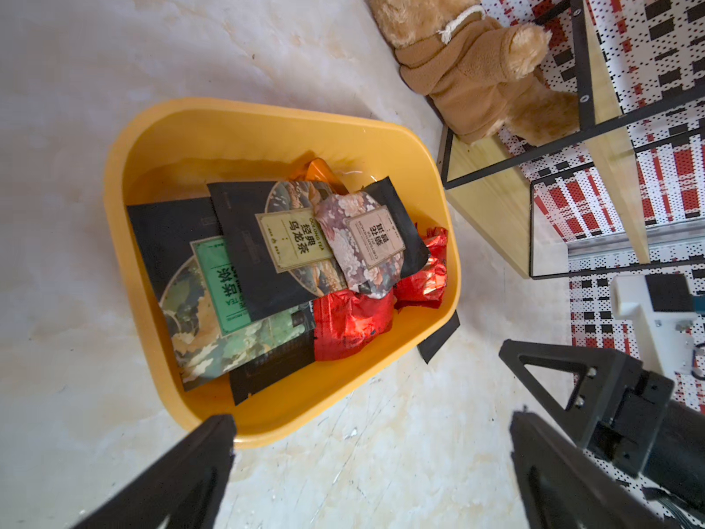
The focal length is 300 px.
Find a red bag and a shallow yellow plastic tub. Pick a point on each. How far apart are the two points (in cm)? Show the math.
Red bag: pixel (350, 315), depth: about 21.0 cm
Shallow yellow plastic tub: pixel (194, 142), depth: about 17.3 cm
Offset across the image: about 13.4 cm
Depth offset = 21.0 - 17.3 = 3.7 cm
Straight-line distance = sqrt(offset across the image^2 + depth offset^2) = sqrt(13.4^2 + 3.7^2) = 13.9 cm
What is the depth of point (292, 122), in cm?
18.8
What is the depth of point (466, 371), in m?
0.384
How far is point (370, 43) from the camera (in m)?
0.343
